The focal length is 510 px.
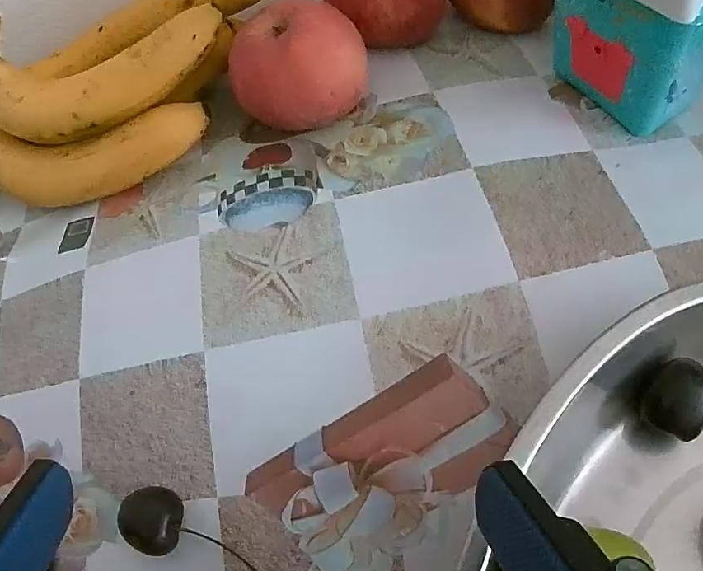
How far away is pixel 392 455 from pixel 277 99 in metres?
0.168

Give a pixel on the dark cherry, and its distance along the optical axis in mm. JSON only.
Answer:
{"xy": [152, 520], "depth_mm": 159}

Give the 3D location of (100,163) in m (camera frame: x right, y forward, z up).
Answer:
(-0.133, 0.244, 0.069)

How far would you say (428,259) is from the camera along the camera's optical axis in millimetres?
210

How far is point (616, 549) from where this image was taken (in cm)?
12.0

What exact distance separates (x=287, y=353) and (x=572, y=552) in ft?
0.470

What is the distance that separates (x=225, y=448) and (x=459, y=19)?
0.952 ft

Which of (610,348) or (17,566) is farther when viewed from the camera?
(610,348)

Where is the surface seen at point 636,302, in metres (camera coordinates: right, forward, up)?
(0.119, 0.186, -0.005)

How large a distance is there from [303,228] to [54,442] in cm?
15.4

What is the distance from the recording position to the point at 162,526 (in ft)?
0.523

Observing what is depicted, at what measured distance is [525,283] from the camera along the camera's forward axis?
0.198 m

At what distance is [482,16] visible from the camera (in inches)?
10.65

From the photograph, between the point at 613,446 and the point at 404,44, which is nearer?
the point at 613,446

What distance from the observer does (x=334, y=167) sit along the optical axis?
0.799 ft

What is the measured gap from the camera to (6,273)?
253 mm

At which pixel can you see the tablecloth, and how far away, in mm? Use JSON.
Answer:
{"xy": [142, 326], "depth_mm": 217}

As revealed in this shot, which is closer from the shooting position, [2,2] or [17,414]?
[17,414]

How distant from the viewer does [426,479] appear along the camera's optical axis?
0.556 feet
